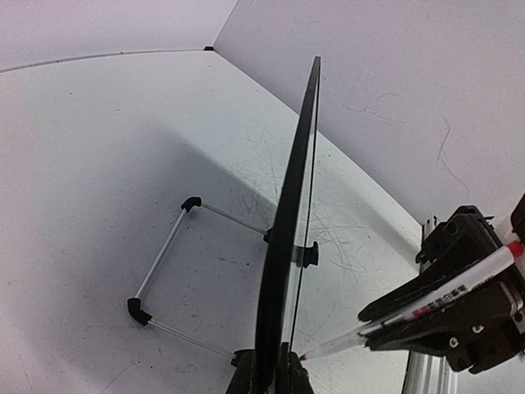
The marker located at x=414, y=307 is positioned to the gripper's right.
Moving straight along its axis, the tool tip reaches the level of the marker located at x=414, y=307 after 4.0 centimeters.
